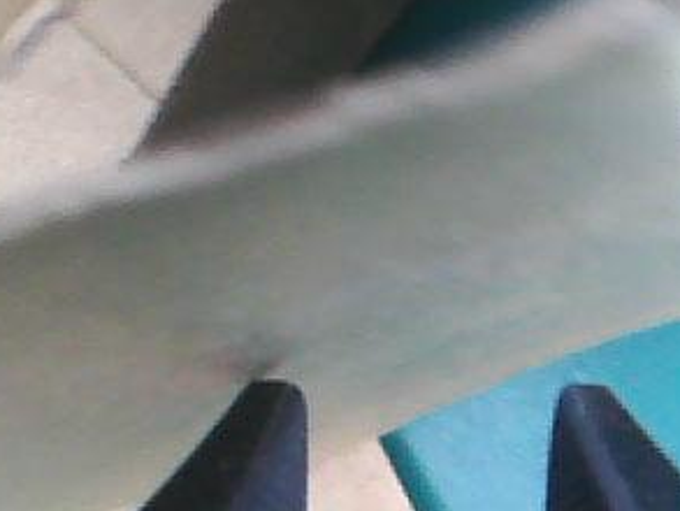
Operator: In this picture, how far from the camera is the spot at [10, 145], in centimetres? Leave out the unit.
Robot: 26.5
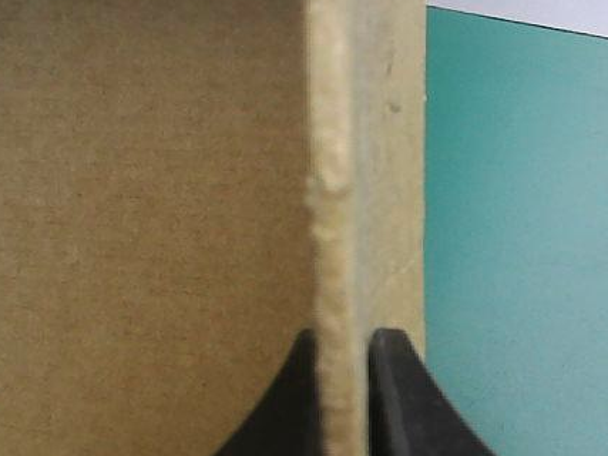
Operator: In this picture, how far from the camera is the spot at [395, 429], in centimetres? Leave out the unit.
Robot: 8.8
